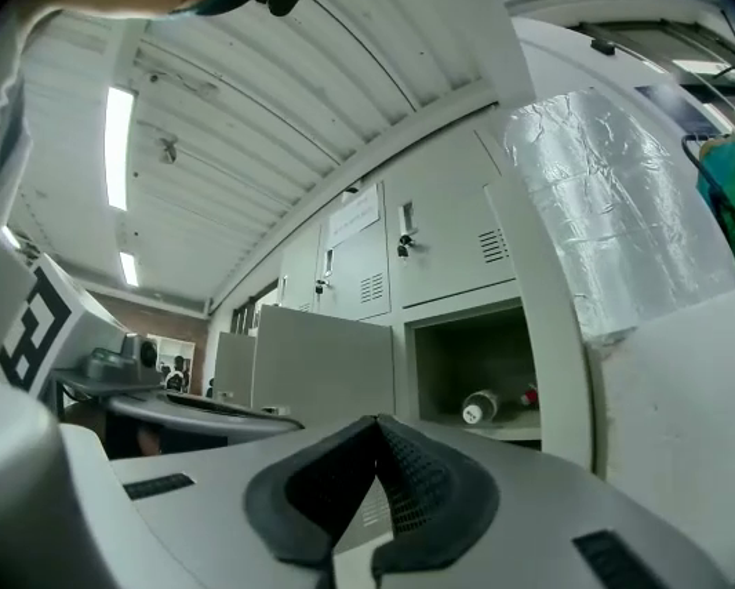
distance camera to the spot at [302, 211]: 186 cm
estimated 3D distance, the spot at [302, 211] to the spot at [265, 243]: 76 cm
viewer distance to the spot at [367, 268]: 53 cm
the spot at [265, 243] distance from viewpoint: 232 cm
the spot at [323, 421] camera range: 28 cm
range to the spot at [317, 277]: 68 cm
